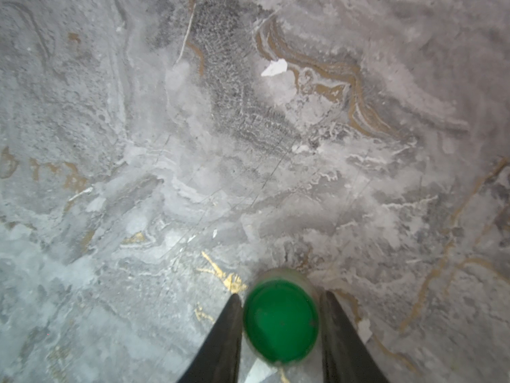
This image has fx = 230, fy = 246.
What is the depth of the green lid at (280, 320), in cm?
8.8
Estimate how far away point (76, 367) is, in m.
0.12
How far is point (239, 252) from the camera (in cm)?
10.8
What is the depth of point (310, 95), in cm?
10.8
